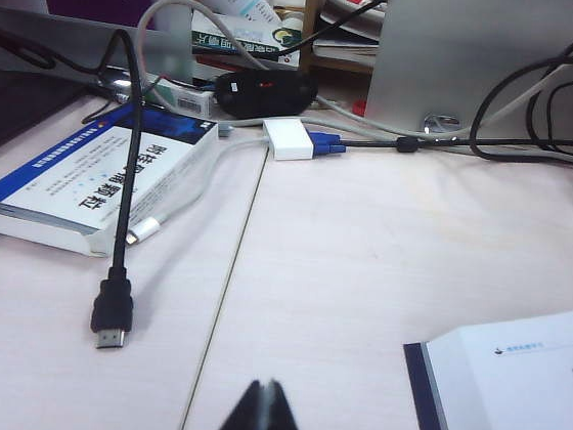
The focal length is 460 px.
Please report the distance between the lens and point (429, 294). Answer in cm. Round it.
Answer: 31 cm
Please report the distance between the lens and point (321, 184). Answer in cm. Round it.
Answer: 42 cm
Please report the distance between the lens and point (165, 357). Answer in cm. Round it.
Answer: 25 cm
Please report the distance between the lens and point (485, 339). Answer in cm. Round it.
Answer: 26 cm
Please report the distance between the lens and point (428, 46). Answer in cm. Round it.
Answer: 47 cm
